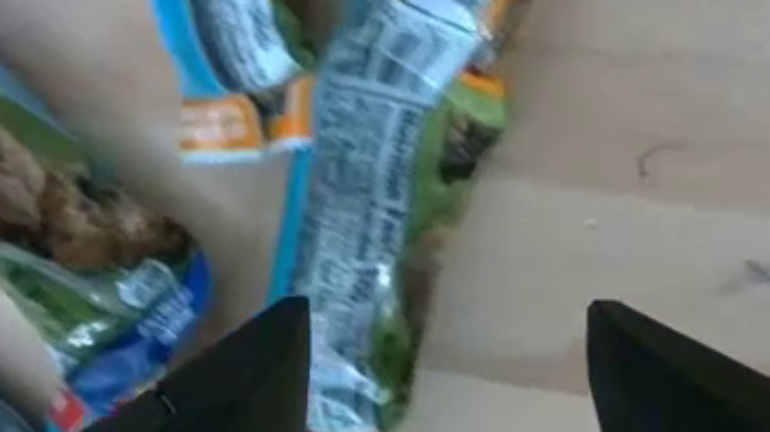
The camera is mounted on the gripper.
The left/right displacement of the silver-and-green bar at (391, 134) relative to the tool tip is 1 cm left.
